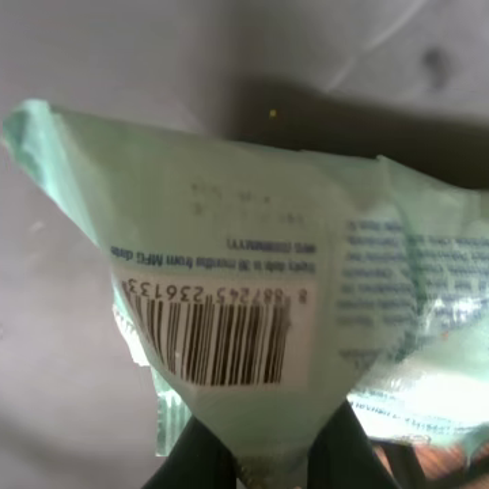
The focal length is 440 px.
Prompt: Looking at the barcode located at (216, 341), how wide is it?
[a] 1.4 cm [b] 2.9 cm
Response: a

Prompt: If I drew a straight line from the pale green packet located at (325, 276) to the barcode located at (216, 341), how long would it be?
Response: 2.2 cm.

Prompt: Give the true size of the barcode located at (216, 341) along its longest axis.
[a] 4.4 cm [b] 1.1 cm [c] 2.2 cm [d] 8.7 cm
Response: c

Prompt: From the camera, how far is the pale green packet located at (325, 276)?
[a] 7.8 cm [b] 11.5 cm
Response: a

